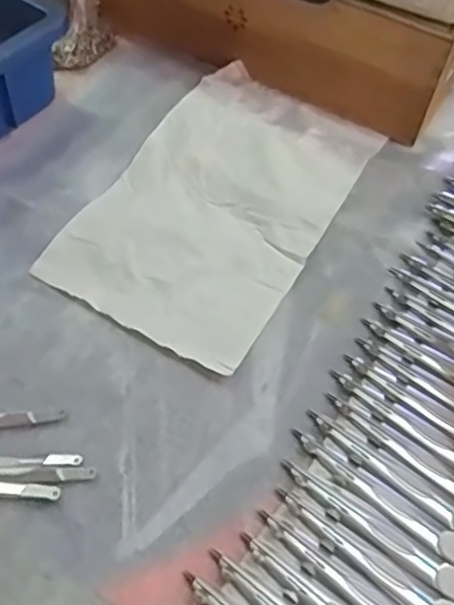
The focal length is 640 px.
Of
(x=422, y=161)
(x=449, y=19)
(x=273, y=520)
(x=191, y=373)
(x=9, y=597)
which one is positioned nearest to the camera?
(x=9, y=597)

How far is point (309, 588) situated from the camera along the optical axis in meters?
0.321

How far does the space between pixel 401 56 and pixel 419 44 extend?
16mm

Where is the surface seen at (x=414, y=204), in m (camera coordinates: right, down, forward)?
(0.137, -0.072, 0.467)

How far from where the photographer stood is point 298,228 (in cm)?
44.2

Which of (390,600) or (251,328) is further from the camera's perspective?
(251,328)

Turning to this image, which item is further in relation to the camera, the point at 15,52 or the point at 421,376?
the point at 15,52

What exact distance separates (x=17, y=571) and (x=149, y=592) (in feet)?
0.208

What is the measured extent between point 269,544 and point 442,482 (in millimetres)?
100

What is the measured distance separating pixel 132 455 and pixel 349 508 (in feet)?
0.389

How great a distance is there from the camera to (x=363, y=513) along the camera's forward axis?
34.2cm

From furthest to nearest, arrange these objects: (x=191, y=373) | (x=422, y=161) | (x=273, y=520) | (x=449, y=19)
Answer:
(x=422, y=161)
(x=449, y=19)
(x=191, y=373)
(x=273, y=520)

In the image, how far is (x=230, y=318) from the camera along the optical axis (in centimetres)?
40.4

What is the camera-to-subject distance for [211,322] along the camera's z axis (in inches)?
15.77

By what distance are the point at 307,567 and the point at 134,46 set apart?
44.7 centimetres

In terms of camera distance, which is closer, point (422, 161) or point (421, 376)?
point (421, 376)

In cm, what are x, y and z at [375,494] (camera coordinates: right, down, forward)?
(7.9, 10.1, 34.8)

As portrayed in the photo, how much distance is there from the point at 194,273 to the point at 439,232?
0.180 m

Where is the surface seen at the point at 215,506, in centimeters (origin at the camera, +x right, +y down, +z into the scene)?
(-0.6, 10.7, 34.4)

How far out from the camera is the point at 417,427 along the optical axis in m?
0.371

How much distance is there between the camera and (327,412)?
1.231 ft

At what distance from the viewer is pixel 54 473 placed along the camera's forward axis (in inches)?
13.53

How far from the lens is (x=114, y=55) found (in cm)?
55.0
